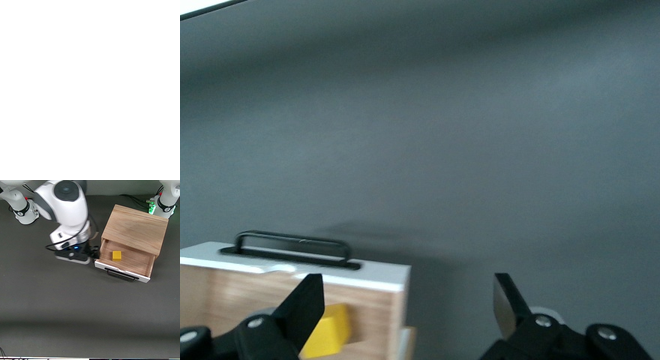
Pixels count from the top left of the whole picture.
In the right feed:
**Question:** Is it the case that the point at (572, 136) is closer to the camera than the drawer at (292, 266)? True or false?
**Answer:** False

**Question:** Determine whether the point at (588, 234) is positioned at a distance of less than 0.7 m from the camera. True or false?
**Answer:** True

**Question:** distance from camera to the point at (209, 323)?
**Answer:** Around 0.436 m

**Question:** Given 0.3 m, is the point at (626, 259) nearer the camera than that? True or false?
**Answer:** False

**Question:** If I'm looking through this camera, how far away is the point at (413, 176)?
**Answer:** Around 0.532 m

